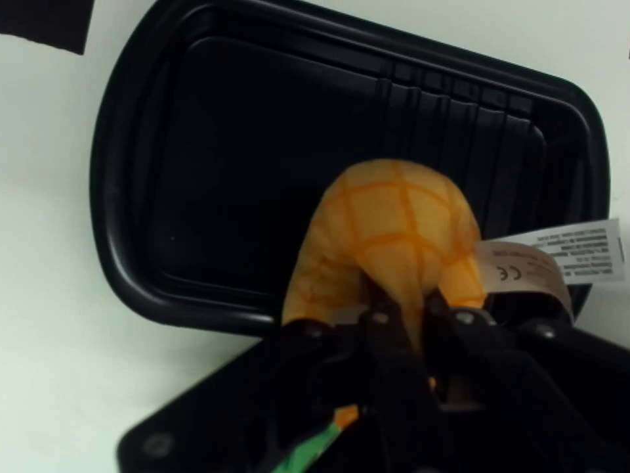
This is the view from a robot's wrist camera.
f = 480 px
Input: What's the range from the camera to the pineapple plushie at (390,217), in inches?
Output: The depth is 6.3 in.
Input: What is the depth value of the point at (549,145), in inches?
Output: I'd estimate 10.3 in.
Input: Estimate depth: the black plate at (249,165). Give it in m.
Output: Somewhere near 0.238 m.
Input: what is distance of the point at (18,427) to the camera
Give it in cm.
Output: 21.8 cm from the camera.
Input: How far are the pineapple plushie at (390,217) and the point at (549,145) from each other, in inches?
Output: Estimated: 5.8 in.
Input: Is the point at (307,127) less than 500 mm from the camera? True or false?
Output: True
